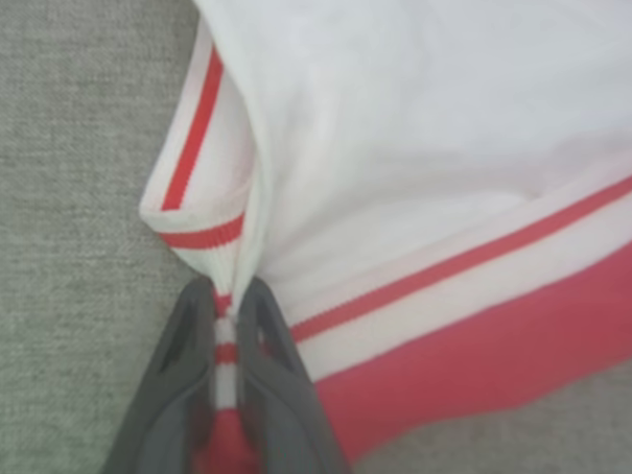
[request] what is distance between the spot at pixel <541, 440> and the garment at <518, 108>
Answer in inches. Round it. Leave out the unit.
[reply] 3
[request] I'm trying to figure out how much farther back the garment at <518, 108> is than the spot at pixel <115, 297>. Any idea? Answer in inches. Round it. Leave out the unit.
[reply] 1
[request] I want to know how far the spot at pixel <79, 63> is from the camera. Answer in inches. Round it. Leave out the unit.
[reply] 4
[request] Is it more than 6in from the camera to the spot at pixel <201, 23>? (yes/no)
[reply] No.
[request] Tell me the distance between the camera and the spot at pixel <541, 440>. Answer in inches. Round it. Leave out the unit.
[reply] 4
